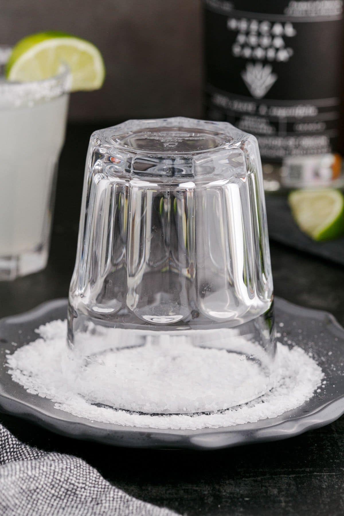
What does the lime wedge on glass rim at 54,56 measure lengthwise?
0.051 metres.
Find the true width of the clear glass tumbler at 173,270.
0.080 metres.
Depth check: which is nearer the camera, the lime wedge on glass rim at 54,56 or the clear glass tumbler at 173,270?
The clear glass tumbler.
